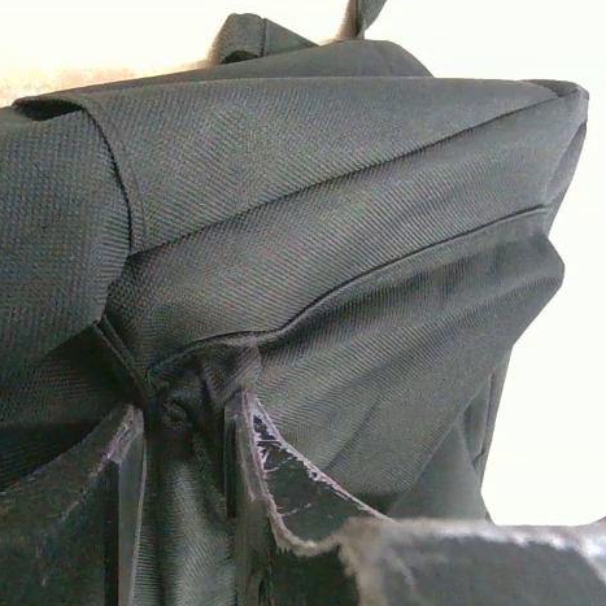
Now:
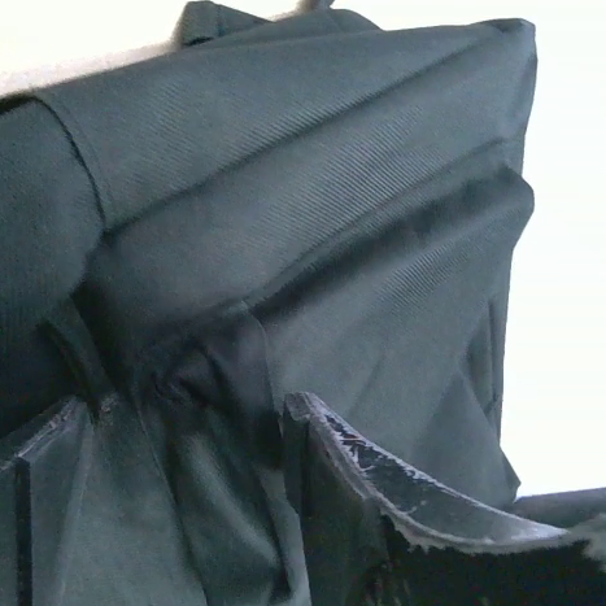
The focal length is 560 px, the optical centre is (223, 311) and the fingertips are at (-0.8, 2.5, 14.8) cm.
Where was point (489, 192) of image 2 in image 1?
[519, 258]
